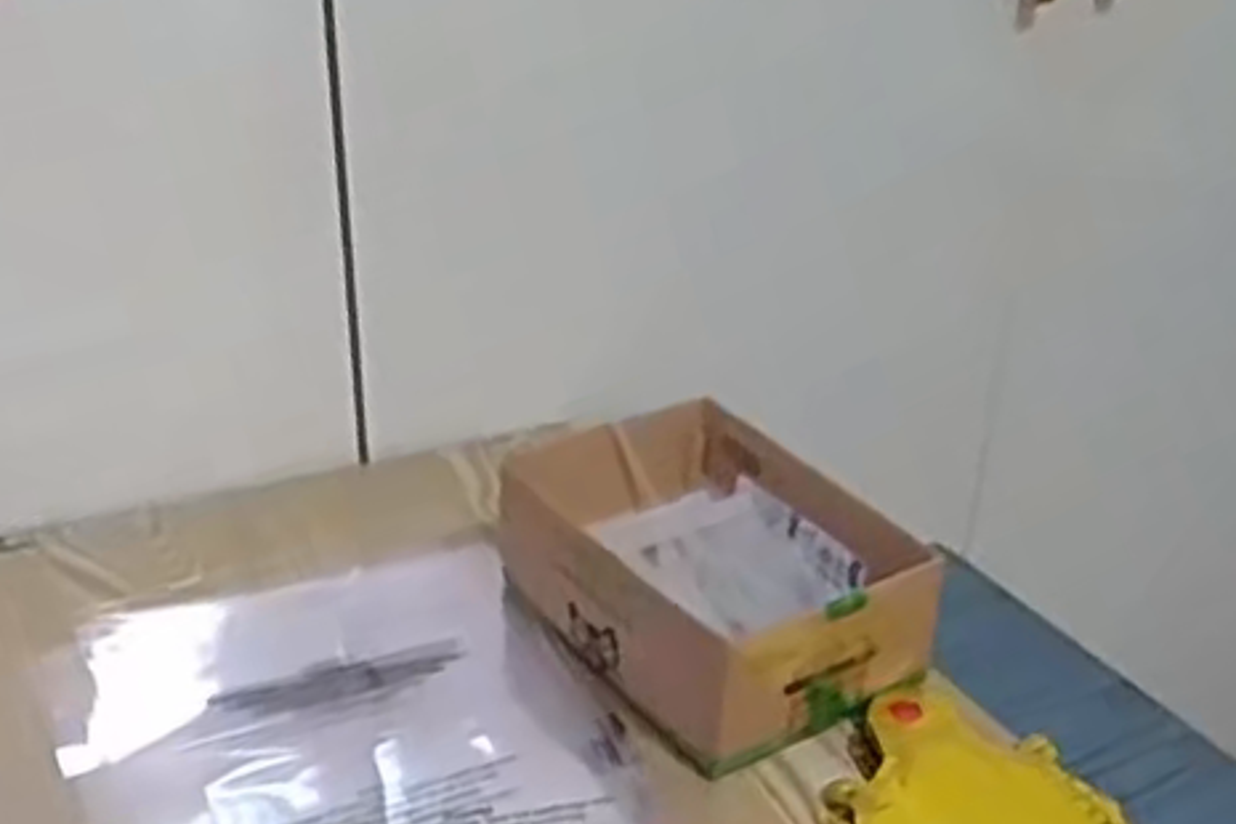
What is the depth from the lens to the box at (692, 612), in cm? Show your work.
Opposite edges: (558, 433), (863, 709)
Physical span across the view ≈ 18.9 cm
Span in pixels = √((863 − 558)² + (709 − 433)²) = 411 px
Focal length ≈ 1480 px
Distance = focal length × physical span / span in pixels = 1480 × 18.9 / 411 = 68.1 cm
